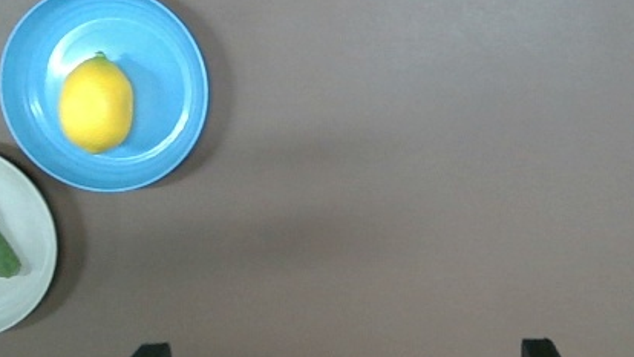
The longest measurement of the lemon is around 9 centimetres.
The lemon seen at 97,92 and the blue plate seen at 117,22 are 9 centimetres apart.
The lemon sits 52 centimetres from the camera.
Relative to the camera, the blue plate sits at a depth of 57 centimetres.
